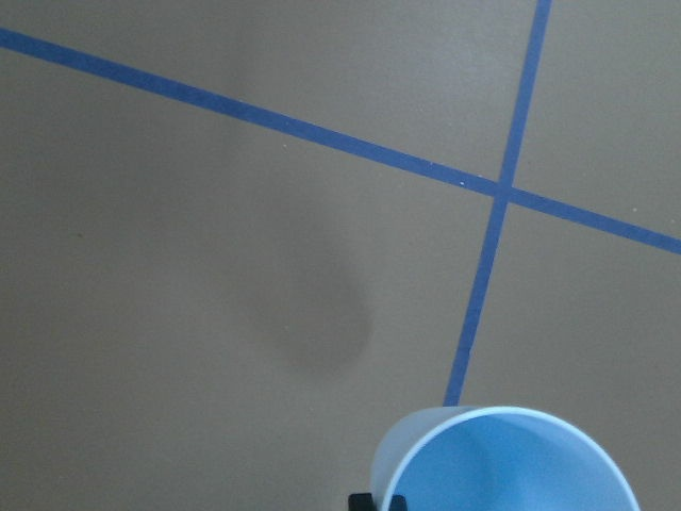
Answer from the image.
### Which object has the greater depth, the spot at pixel [540, 320] or the spot at pixel [131, 200]?
The spot at pixel [540, 320]

### Which object has the greater depth, the spot at pixel [630, 197] or the spot at pixel [132, 494]?
The spot at pixel [630, 197]

### How far away does the spot at pixel [135, 135] sit from the point where this was shot?
About 0.270 meters

### Calculate the distance from the spot at pixel [540, 320] to the spot at pixel [132, 494].
About 0.266 meters

### Is the spot at pixel [225, 223] at less than 0.7 meters from the camera?
Yes

### Measure how far the spot at pixel [135, 135] and the spot at pixel [131, 200] are from each other.
About 0.036 meters

### From where this photo was taken, how far away is the spot at pixel [368, 113]?
About 0.298 meters

